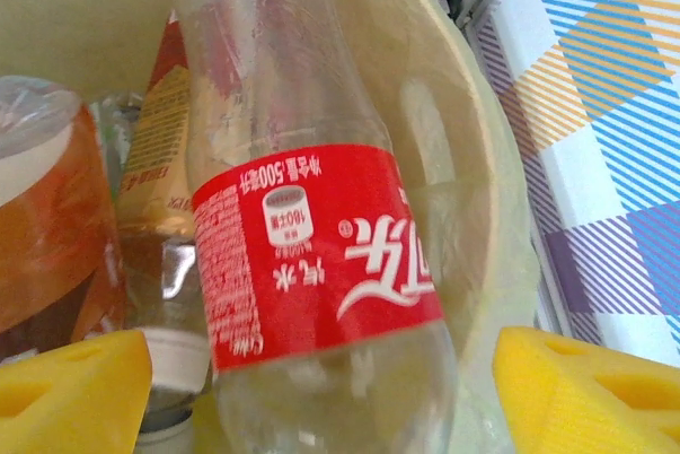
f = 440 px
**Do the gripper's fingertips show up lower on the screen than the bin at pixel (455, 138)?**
Yes.

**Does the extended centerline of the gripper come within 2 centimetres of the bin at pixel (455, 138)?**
No

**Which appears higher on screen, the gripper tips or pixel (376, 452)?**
In the photo, the gripper tips appear higher than pixel (376, 452).

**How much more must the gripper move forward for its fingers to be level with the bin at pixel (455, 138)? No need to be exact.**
9 centimetres from the fingertips.

